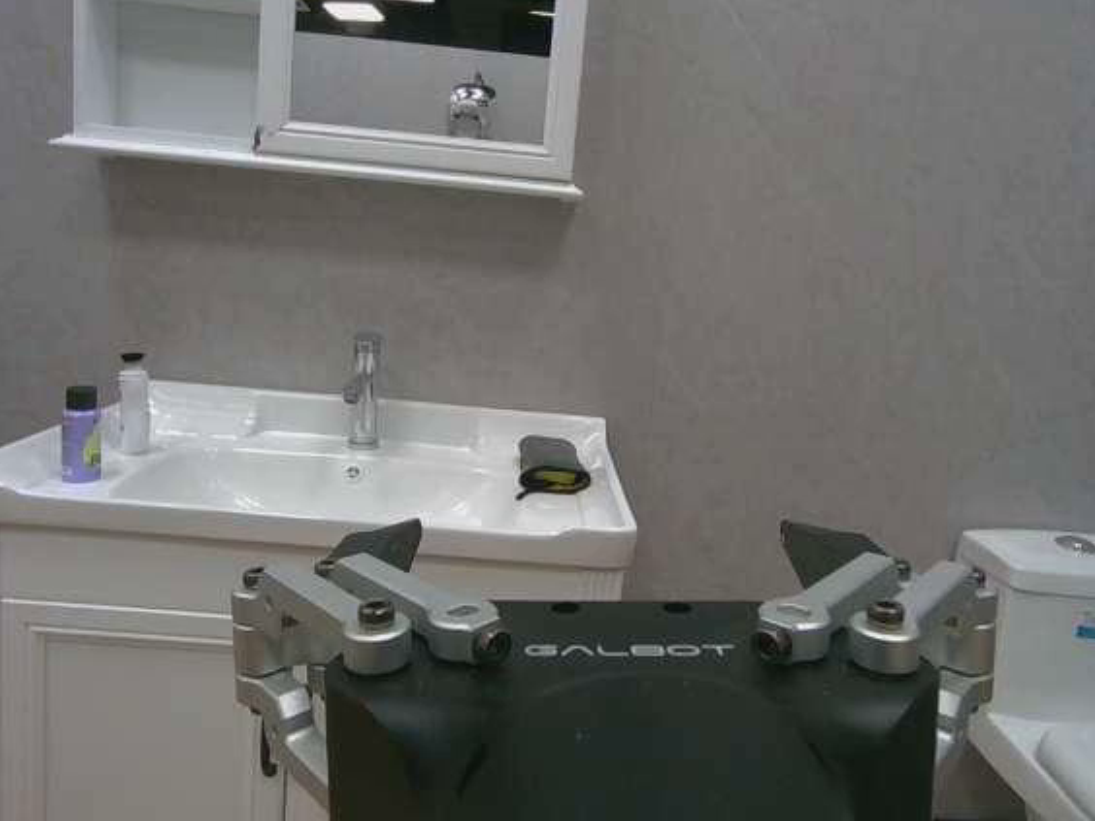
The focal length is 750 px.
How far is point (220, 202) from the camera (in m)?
1.200
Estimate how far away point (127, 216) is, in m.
1.195
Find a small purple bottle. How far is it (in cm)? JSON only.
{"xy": [78, 435], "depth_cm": 92.6}
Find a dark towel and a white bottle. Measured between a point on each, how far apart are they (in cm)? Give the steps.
Dark towel: pixel (554, 464), depth ≈ 109.6 cm
White bottle: pixel (132, 406), depth ≈ 104.7 cm
Gap across the image ≈ 59.6 cm
Depth gap = 109.6 − 104.7 = 4.9 cm
Straight-line distance = √(gap across the image² + depth gap²) = √(59.6² + 4.9²) = 59.8 cm
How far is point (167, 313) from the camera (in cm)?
123.2
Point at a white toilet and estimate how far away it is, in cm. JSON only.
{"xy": [1070, 608], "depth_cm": 120.0}
